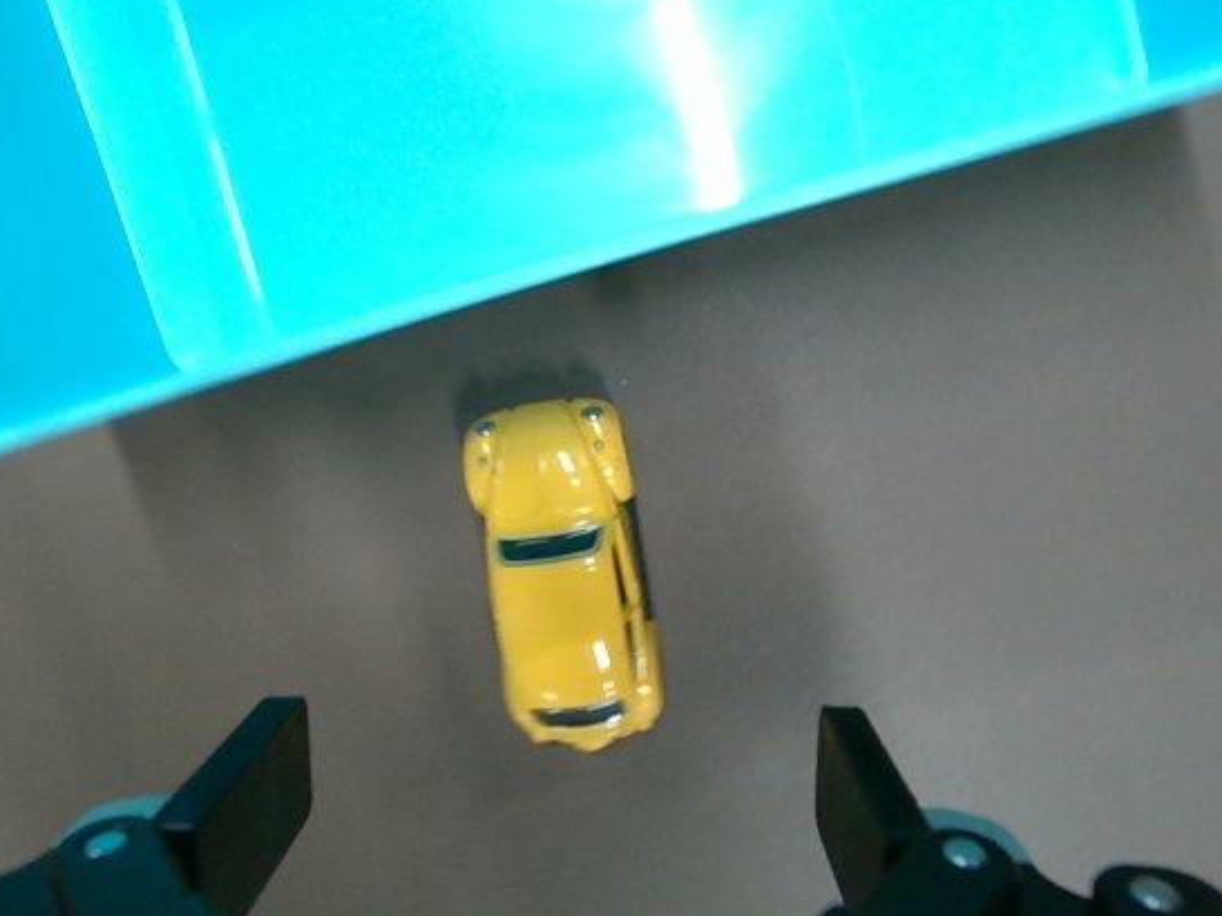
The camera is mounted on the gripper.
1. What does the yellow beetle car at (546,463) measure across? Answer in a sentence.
From the image, the width of the yellow beetle car at (546,463) is estimated at 4.5 cm.
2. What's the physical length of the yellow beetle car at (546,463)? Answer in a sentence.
A ruler laid along the yellow beetle car at (546,463) would read about 10.3 cm.
